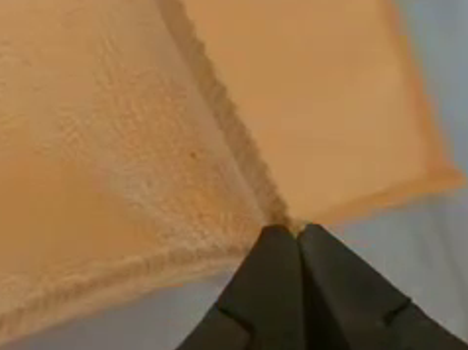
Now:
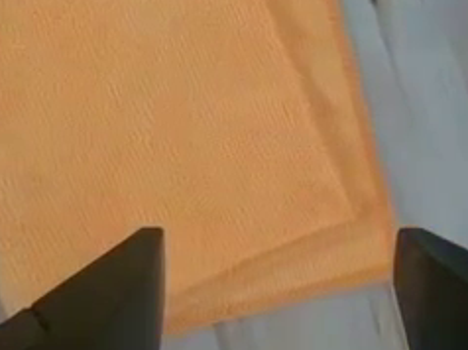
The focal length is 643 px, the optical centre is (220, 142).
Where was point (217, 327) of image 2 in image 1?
[221, 280]
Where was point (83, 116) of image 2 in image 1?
out of view
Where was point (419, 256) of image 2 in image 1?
on the gripper
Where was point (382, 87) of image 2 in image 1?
out of view
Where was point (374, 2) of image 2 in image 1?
out of view
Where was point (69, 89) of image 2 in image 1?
out of view
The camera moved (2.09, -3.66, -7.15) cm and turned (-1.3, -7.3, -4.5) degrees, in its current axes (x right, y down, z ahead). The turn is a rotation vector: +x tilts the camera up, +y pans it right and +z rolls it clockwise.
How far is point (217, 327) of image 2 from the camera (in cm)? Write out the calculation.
Match in image 1: (221, 280)
Lens distortion: small
With the camera's turn undone = (221, 280) rotated by (1.3, 7.3, 4.5) degrees = (293, 269)
Shift in x = 293 - 217 = 76 px
Pixels from centre = 293 - 220 = 73 px
Depth = (focal length * move right - pixels from centre * move ahead) / shift = (643 * 2.09 - 73 * (-7.15)) / 76 = (1343.87 - (-521.95)) / 76 = 1865.82 / 76 = 24.6 cm
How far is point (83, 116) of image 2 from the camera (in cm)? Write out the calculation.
Match in image 1: out of view, so can't triangulate
Depth by eye ≈ 24.4 cm
